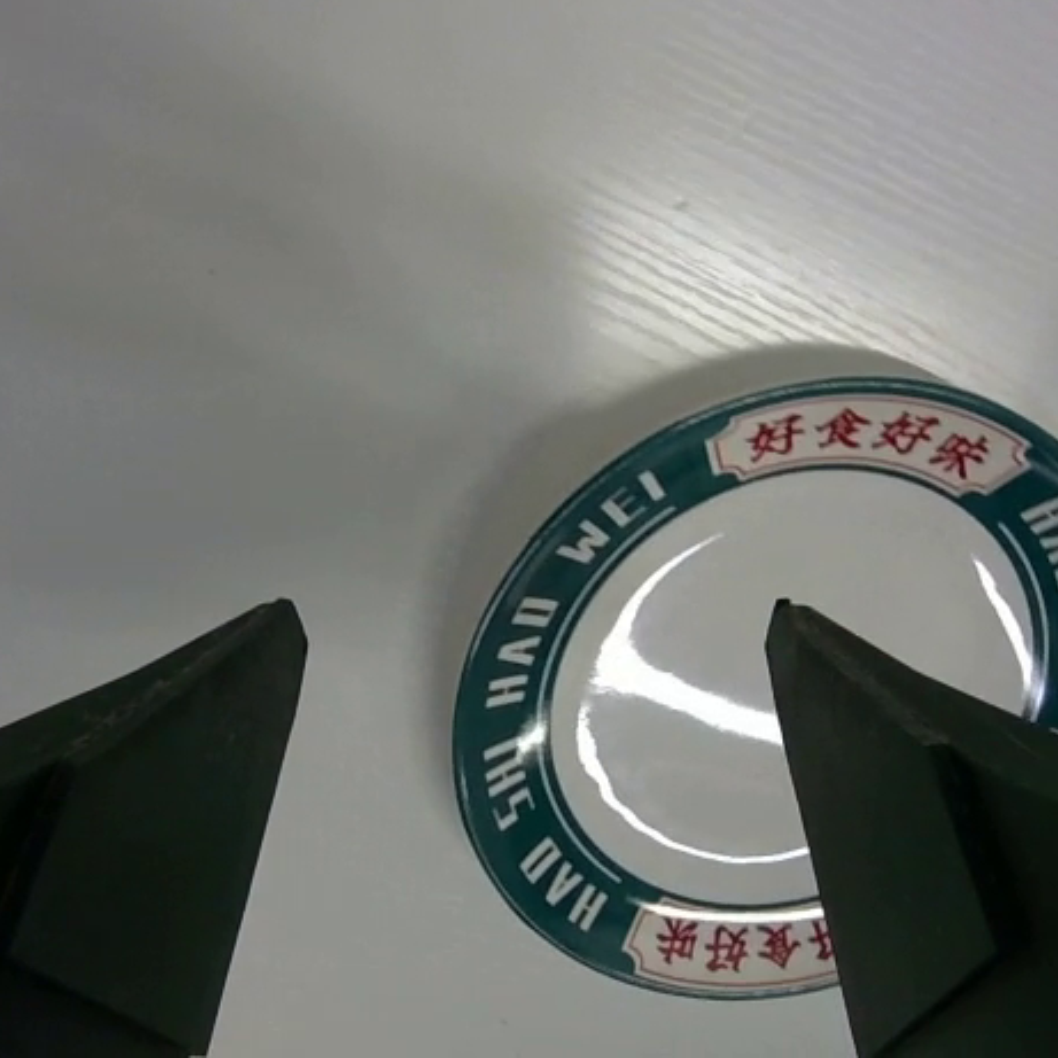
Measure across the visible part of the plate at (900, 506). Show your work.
Actual span ≈ 17.0 cm
Opposite edges: (508, 899), (1057, 443)
Apparent span = √((1057 − 508)² + (899 − 443)²) = 714 px
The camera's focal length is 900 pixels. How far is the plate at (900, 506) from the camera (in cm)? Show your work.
Distance = focal length × actual span / apparent span = 900 × 17.0 / 714 = 21.4 cm
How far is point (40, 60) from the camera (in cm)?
16.8
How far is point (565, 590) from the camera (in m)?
0.20
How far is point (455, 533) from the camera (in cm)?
20.7
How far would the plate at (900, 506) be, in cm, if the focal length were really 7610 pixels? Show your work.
Distance = focal length × actual span / apparent span = 7610 × 17.0 / 714 = 181.2 cm
